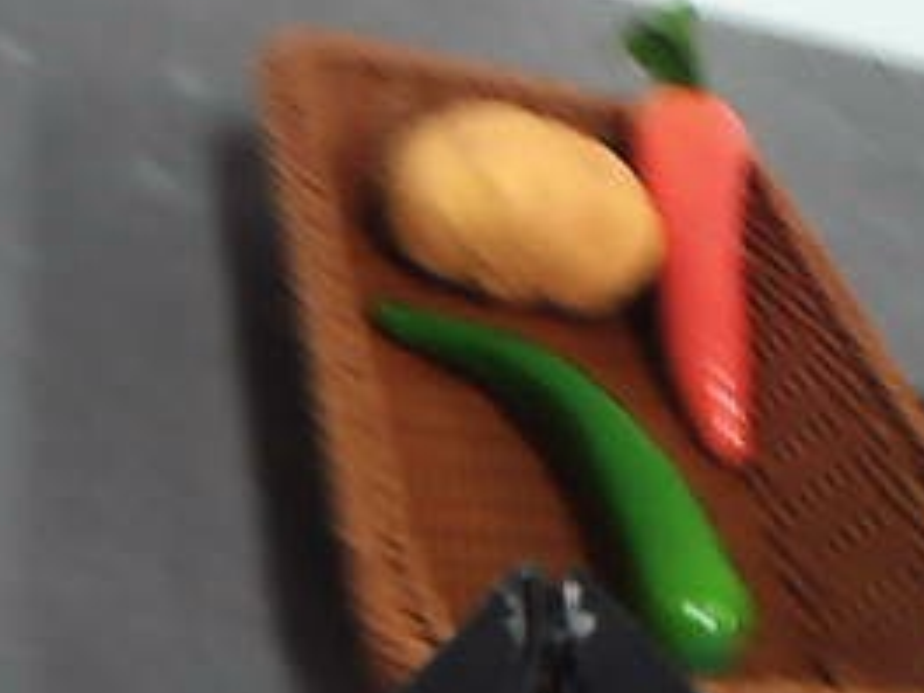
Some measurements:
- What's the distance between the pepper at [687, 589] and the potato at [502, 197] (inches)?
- Close to 5.9 in.
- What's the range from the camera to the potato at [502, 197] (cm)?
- The depth is 49.7 cm.
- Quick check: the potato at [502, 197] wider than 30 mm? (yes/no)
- yes
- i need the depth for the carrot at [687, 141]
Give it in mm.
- It's 544 mm away.
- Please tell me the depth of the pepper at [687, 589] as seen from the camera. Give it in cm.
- Maybe 40.5 cm.
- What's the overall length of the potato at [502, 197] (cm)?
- 9.6 cm.
